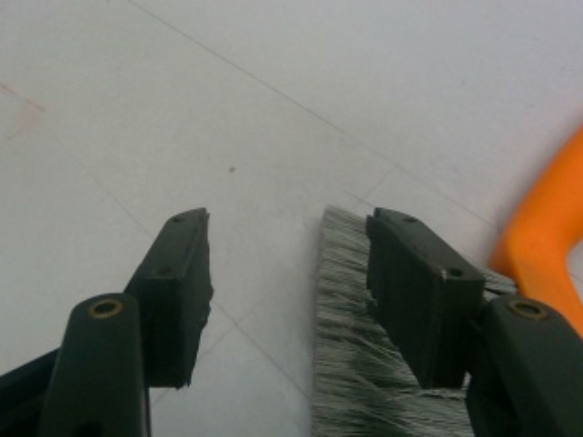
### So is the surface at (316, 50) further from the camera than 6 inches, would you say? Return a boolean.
True

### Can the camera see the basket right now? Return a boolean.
False

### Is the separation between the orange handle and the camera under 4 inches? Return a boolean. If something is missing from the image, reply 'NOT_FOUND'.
False

